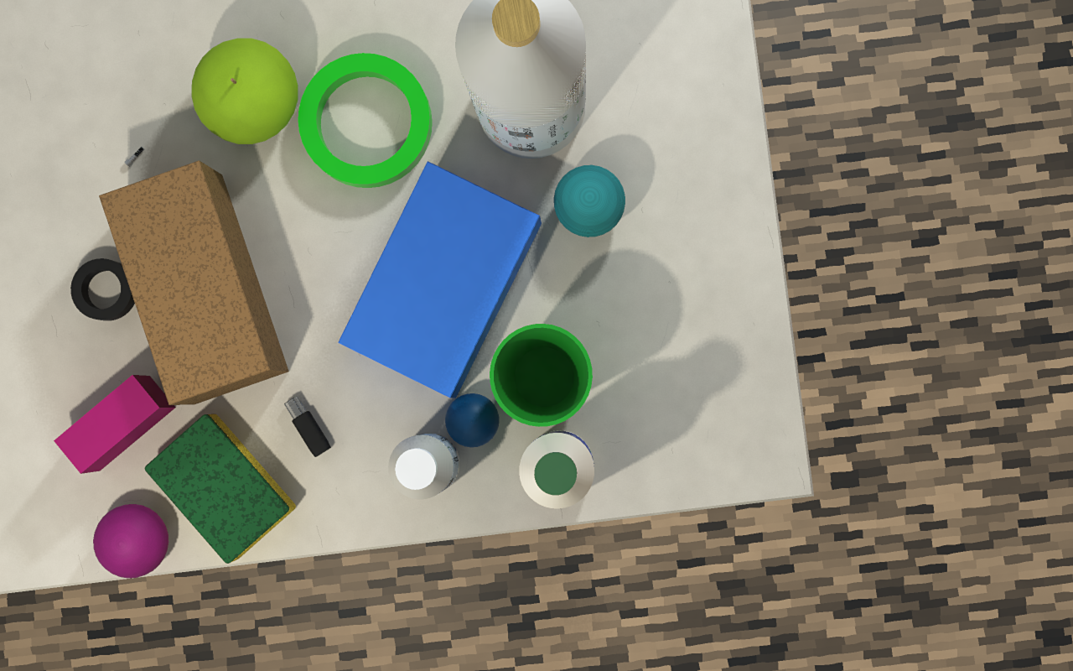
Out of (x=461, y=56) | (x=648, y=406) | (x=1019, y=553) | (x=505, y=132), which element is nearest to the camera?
(x=461, y=56)

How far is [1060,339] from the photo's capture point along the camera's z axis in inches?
77.07

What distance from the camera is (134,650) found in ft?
6.477

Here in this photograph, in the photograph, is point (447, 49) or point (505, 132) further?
point (447, 49)

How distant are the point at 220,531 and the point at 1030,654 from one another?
1038mm

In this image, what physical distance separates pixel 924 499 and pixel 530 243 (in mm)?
795

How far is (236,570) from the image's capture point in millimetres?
1974

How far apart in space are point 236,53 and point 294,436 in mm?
307

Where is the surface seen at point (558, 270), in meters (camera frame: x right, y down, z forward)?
(0.018, -0.052, 1.371)

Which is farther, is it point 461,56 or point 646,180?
point 646,180

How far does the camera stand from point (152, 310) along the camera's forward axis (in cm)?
129.4

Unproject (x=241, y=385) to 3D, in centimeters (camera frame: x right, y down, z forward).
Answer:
(-23.3, 3.9, 134.6)

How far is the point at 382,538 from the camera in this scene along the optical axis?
1.367 m

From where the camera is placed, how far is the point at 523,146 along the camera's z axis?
131.0cm

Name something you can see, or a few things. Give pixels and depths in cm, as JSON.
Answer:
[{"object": "ball", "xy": [131, 541], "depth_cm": 131.5}, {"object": "bottle", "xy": [557, 470], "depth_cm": 119.4}]

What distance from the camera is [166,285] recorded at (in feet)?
4.246

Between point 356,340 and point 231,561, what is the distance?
0.202 m

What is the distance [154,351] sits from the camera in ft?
4.241
